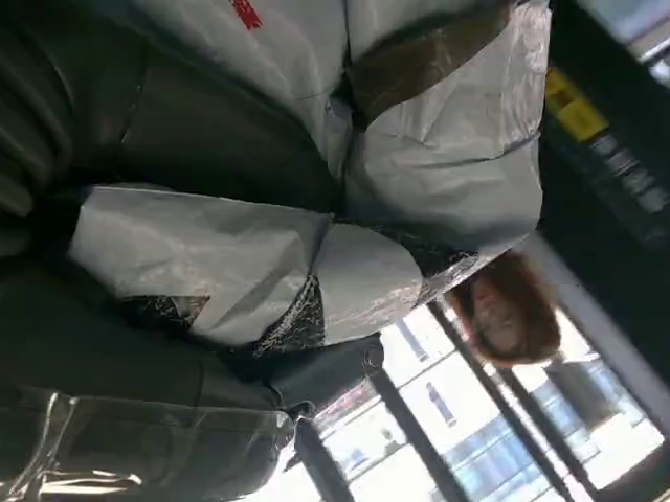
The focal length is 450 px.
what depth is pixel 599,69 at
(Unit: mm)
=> 312 millimeters
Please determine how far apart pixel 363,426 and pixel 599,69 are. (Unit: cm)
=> 288.7 centimeters
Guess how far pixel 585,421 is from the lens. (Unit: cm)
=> 276.8 centimeters
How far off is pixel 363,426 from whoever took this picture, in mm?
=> 2909 millimeters
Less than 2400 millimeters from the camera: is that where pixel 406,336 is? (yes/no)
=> No
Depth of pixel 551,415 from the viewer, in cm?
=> 280.2 centimeters
